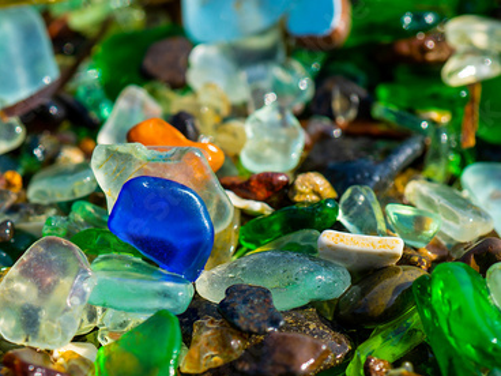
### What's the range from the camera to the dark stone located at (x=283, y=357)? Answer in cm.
Close to 14.6 cm.

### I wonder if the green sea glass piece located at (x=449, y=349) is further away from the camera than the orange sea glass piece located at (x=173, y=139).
no

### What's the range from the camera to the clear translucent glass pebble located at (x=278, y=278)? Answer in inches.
I'd say 6.3 in.

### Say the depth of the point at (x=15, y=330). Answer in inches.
Roughly 6.0 in from the viewpoint.

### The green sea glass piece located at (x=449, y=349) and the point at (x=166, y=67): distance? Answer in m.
They're about 0.111 m apart.

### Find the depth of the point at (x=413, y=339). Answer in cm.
Maybe 15.7 cm.

